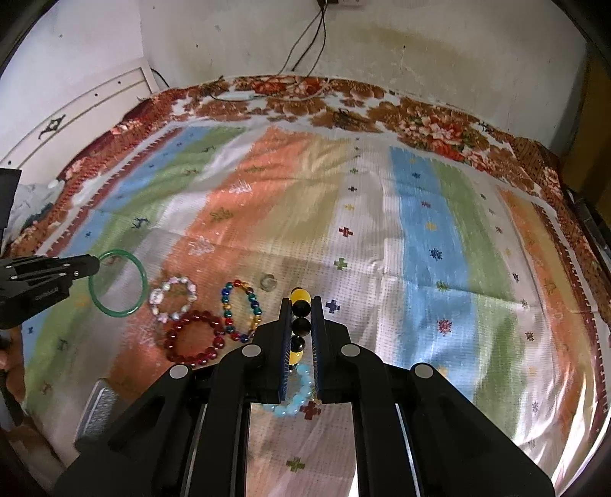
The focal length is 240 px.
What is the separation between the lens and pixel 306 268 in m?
0.28

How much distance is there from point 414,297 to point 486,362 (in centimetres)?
13.7

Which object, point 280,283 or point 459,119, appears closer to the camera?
point 280,283

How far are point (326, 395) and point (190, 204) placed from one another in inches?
14.70

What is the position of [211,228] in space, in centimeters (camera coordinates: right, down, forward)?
(-13.7, -3.3, 32.5)

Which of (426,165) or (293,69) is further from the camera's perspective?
(293,69)

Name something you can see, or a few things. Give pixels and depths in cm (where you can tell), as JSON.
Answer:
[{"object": "striped cloth", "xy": [431, 237], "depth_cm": 32.4}, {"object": "small silver ring", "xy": [268, 282]}, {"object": "white headboard", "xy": [76, 103]}, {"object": "black-and-yellow bead bracelet", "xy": [299, 325]}, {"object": "multicolour bead bracelet", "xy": [240, 310]}, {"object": "red bead bracelet", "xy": [194, 342]}]

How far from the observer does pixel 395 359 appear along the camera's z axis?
214 mm

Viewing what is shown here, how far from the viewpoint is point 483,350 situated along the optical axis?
212 millimetres

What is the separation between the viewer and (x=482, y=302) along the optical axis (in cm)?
25.4

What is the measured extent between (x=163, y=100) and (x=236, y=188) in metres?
0.79

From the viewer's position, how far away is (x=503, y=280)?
0.917 feet

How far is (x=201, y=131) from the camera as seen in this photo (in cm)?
55.6

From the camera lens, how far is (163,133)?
22.34 inches

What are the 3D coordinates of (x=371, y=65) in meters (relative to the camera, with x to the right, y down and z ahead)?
(0.249, -0.687, 0.646)

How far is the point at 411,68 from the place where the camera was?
606 mm

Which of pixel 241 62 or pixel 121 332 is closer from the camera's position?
pixel 121 332

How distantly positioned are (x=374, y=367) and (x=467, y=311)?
27.0cm
